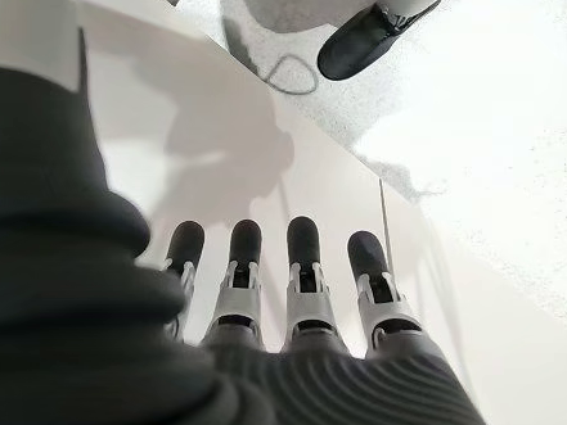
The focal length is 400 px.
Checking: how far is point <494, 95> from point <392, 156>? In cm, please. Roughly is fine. Roughly 16 cm
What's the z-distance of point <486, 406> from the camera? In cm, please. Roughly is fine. Roughly 29 cm
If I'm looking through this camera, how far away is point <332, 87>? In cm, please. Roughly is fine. Roughly 60 cm
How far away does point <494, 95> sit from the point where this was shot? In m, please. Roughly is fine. Roughly 0.57 m
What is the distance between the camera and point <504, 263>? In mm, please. Roughly 665 mm
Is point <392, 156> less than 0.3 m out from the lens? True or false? False
